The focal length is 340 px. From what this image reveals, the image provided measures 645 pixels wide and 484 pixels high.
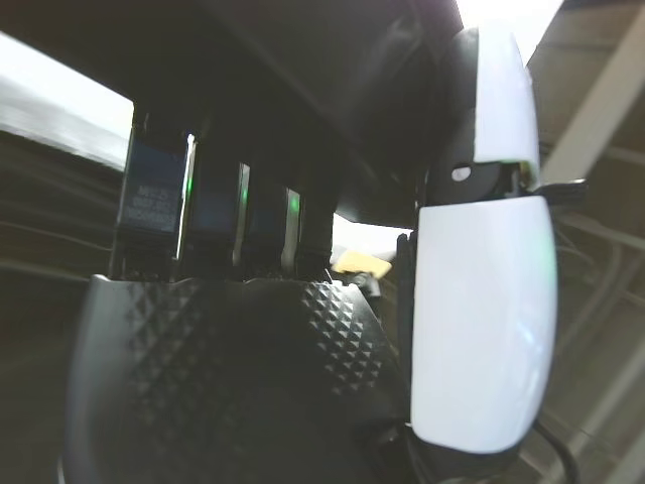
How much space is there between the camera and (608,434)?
5.966 ft

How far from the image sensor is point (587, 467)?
5.958 feet

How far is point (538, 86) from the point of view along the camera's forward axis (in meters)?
2.129

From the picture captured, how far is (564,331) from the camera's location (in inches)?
81.30
